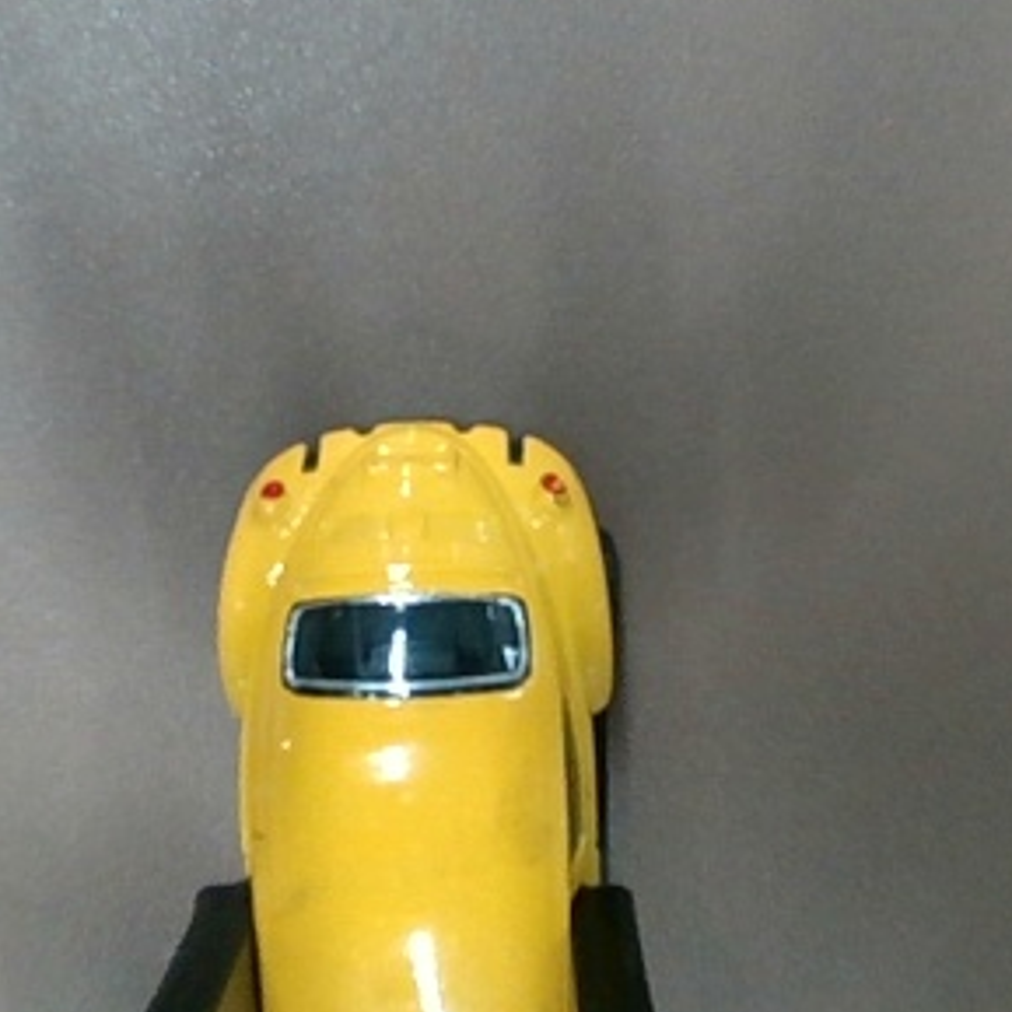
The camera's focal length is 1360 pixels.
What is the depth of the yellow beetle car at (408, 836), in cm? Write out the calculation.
Physical size ≈ 3.9 cm
Edges: (248, 846), (598, 825)
Apparent size = √((598 − 248)² + (846 − 825)²) = 351 px
Depth = focal length × physical size ÷ apparent size = 1360 × 3.9 ÷ 351 = 15.1 cm
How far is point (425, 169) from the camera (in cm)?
16.7
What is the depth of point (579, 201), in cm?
16.9
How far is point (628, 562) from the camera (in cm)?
17.7
